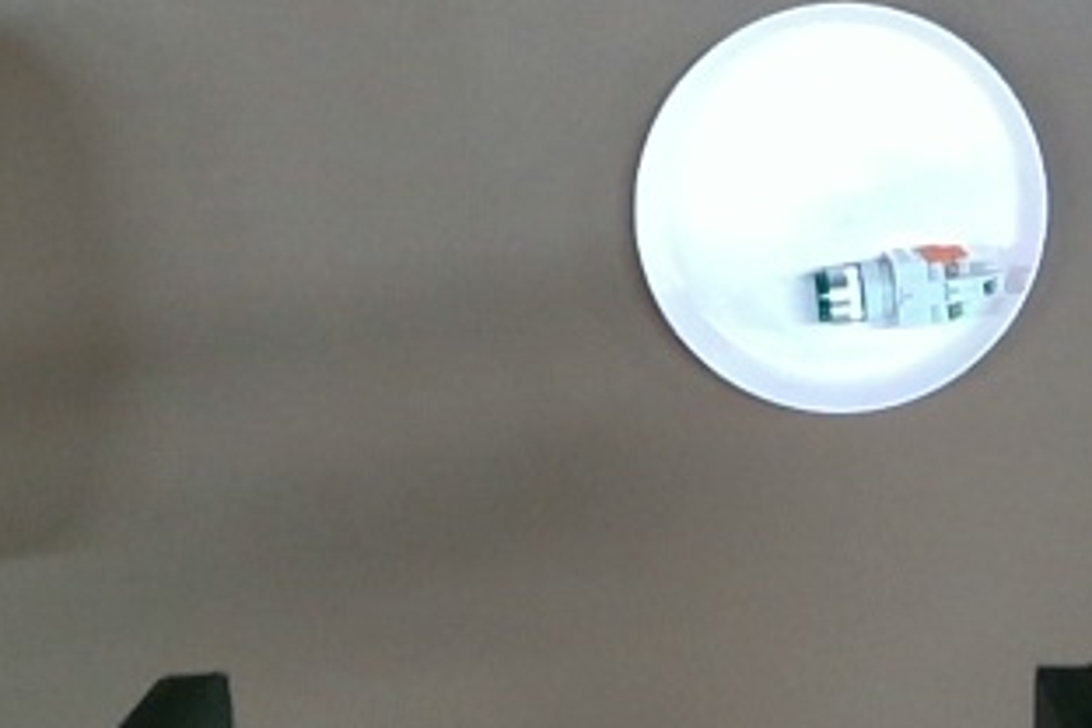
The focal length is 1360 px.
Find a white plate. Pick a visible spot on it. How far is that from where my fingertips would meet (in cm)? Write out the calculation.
Where the fingertips would meet: pixel (635, 694), depth: about 16.4 cm
White plate: pixel (845, 127), depth: about 61.7 cm
Ahead = object depth - fingertip depth = 61.7 - 16.4 = 45.3 cm
Right of the fingertips: about 6.5 cm
Down from the fingertips: about -9.3 cm
Total distance = sqrt(ahead^2 + right^2 + down^2) = sqrt(45.3^2 + 6.5^2 + (-9.3)^2) = 46.7 cm
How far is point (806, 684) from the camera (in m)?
0.648
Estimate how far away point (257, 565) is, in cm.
64.0
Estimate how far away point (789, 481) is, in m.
0.638
